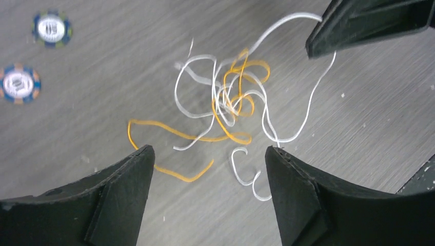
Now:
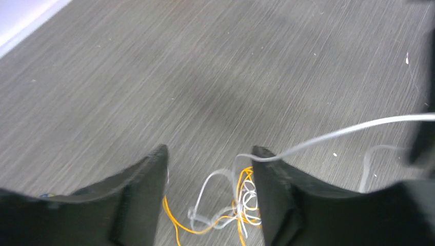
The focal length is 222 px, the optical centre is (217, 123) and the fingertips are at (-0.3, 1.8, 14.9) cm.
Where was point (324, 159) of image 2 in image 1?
[330, 97]
